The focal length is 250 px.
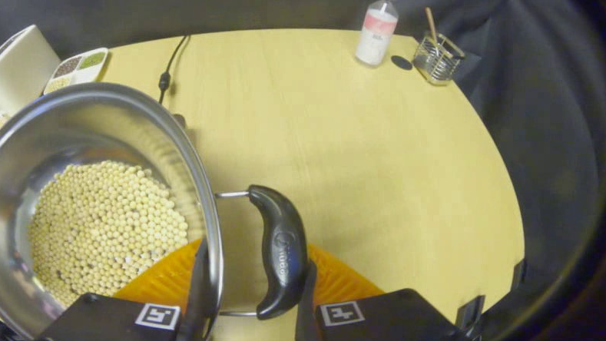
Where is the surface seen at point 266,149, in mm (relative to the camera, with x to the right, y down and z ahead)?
(-41, -27, 280)

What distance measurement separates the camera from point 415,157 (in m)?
0.319

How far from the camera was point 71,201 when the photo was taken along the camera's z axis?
0.152 meters

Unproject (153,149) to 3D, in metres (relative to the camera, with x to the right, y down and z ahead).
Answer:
(-0.110, -0.016, 0.159)

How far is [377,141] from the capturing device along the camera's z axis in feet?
1.044

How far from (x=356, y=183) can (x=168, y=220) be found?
0.660 feet

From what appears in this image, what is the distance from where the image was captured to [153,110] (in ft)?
0.422

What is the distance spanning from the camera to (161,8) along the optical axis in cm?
29.4

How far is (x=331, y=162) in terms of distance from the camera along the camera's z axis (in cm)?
28.8

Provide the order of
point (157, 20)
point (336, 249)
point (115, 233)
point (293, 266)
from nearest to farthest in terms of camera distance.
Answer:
point (293, 266), point (115, 233), point (336, 249), point (157, 20)

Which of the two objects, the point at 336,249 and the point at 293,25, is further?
the point at 293,25

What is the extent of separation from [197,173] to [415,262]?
0.258 metres

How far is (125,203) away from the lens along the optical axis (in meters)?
0.170

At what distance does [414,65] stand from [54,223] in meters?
0.639

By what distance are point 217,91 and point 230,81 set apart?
32 millimetres

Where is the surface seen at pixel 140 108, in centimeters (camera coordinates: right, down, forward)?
(-10.4, -4.4, 13.0)

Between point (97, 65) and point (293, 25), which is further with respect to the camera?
point (293, 25)

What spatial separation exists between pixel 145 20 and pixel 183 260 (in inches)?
18.77

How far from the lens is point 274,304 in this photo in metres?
0.103

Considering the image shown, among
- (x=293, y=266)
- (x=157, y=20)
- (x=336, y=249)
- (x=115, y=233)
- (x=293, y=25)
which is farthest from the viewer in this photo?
(x=293, y=25)

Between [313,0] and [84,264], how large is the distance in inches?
22.46

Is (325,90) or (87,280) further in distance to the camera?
(325,90)

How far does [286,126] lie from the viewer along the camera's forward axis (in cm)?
30.2
